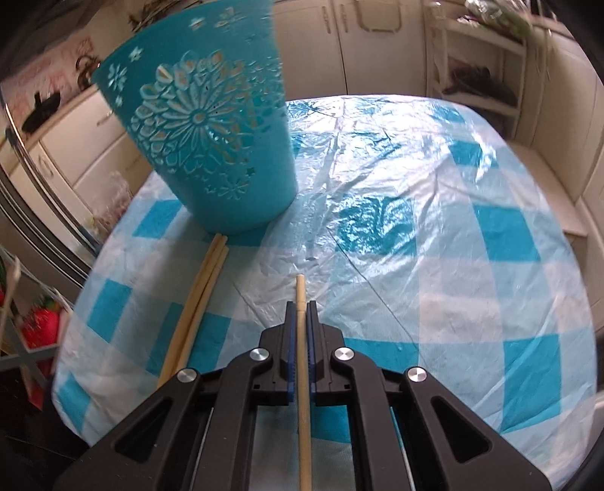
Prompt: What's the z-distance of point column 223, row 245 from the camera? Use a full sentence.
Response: The distance between the camera and point column 223, row 245 comes out to 0.169 metres.

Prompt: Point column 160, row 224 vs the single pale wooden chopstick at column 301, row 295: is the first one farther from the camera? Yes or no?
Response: Yes.

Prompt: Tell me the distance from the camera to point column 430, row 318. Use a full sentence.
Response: Point column 430, row 318 is at a depth of 0.111 metres.

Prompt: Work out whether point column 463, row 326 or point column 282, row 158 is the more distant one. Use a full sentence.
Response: Of point column 463, row 326 and point column 282, row 158, the more distant from the viewpoint is point column 282, row 158.

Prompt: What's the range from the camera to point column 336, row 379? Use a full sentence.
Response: Looking through the camera, point column 336, row 379 is about 0.071 metres away.

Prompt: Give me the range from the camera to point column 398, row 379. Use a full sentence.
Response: The camera sees point column 398, row 379 at a depth of 0.070 metres.

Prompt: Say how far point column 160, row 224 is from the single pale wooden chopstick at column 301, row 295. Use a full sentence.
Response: Measured point to point, point column 160, row 224 and the single pale wooden chopstick at column 301, row 295 are 0.176 metres apart.

